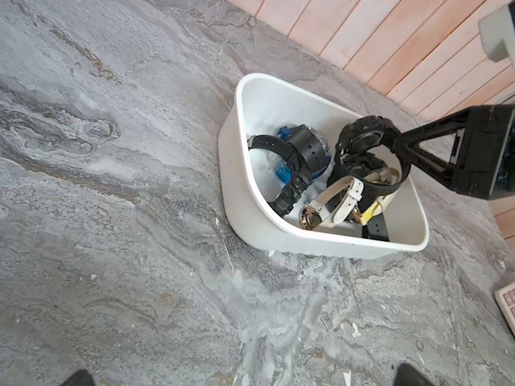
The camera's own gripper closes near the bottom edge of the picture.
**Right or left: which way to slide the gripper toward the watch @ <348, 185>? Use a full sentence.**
Measured against the claw, the watch @ <348, 185> lies right.

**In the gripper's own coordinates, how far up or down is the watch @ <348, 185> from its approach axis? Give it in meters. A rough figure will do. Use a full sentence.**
In the gripper's frame, the vertical correction needed to align with the watch @ <348, 185> is 0.03 m down.

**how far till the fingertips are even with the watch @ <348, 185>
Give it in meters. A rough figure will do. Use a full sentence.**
Only counting the approach direction, the watch @ <348, 185> is forward of the fingertip plane by 0.21 m.

